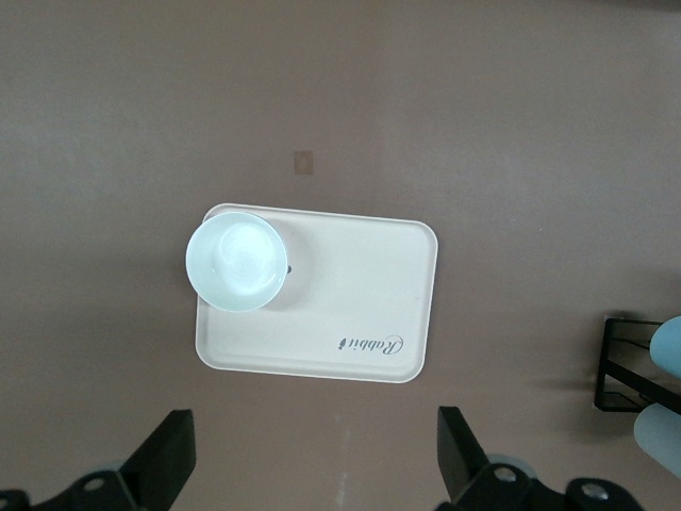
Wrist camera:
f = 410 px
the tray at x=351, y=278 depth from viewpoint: 55.2 centimeters.
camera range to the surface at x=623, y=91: 53.9 centimeters.
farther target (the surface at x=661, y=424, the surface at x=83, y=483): The surface at x=661, y=424.
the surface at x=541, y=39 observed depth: 52.8 centimeters.
